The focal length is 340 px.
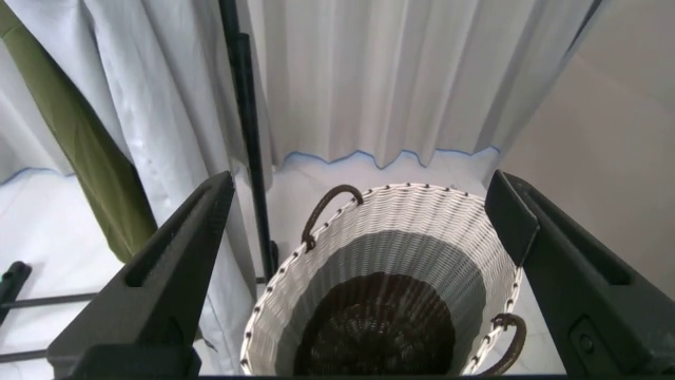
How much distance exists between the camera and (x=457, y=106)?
131.2 cm

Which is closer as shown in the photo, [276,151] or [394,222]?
[394,222]

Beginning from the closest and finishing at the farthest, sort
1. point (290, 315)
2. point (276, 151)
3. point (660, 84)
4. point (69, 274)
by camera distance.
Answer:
point (290, 315), point (660, 84), point (69, 274), point (276, 151)

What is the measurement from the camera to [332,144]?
4.461ft

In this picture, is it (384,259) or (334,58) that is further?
(334,58)

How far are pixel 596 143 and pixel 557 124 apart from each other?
0.145 meters

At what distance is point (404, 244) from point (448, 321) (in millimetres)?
220

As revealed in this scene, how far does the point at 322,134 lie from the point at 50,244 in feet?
3.192

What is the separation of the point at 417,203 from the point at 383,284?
0.288 metres

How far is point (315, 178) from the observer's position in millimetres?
1344

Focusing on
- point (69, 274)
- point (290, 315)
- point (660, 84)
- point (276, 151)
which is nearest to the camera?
point (290, 315)

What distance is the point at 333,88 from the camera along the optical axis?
1183mm

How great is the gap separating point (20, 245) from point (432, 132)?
1460 millimetres

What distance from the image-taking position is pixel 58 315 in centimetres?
91.7

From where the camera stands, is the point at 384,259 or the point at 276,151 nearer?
the point at 384,259

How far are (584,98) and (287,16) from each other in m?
0.901

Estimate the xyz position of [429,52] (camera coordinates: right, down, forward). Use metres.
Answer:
(0.314, -0.448, 1.106)

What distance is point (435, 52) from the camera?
3.625 feet

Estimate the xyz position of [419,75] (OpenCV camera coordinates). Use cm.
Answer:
(29.6, -39.4, 117.4)

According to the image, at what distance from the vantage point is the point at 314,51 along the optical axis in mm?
1096

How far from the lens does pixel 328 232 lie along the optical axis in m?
0.597

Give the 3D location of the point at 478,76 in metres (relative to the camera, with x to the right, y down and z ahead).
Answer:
(0.524, -0.409, 1.225)

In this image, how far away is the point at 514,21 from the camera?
3.568ft
